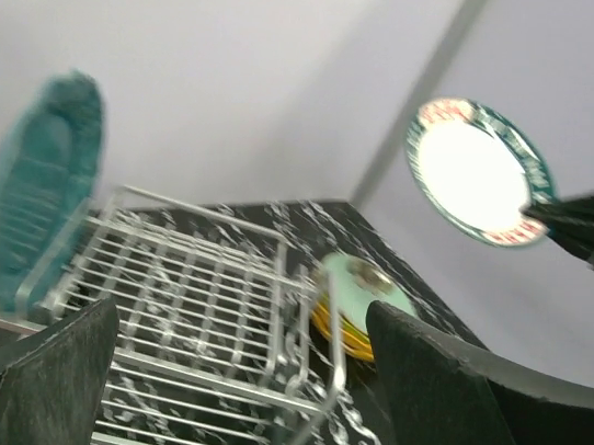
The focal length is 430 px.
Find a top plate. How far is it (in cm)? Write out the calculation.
Position in the image: (476, 167)
Endpoints: (419, 110), (543, 235)
Span in the image = √((543 - 419)² + (235 - 110)²) = 176 px
True span ≈ 19.6 cm
Depth = focal length × true span / span in the image = 430 × 19.6 / 176 = 47.9 cm
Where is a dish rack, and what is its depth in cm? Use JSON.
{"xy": [203, 404], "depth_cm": 56.1}
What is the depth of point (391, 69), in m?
0.871
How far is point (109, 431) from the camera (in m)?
0.498
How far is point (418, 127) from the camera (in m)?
0.481
